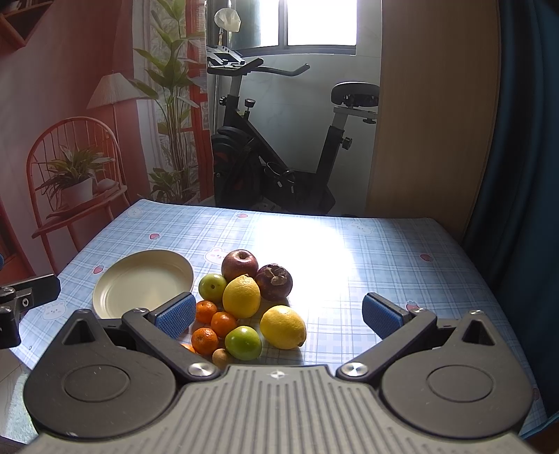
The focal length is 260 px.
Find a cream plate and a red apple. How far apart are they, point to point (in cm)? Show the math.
Cream plate: pixel (146, 278), depth: about 44.1 cm
Red apple: pixel (239, 262), depth: about 40.8 cm
Gap across the image: about 19.0 cm
Depth gap = 44.1 - 40.8 = 3.3 cm
Total distance = sqrt(gap across the image^2 + depth gap^2) = sqrt(19.0^2 + 3.3^2) = 19.3 cm
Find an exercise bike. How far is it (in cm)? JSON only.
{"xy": [249, 172], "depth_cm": 134.3}
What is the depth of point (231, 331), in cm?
31.5
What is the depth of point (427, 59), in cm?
45.5
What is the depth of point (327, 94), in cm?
120.3
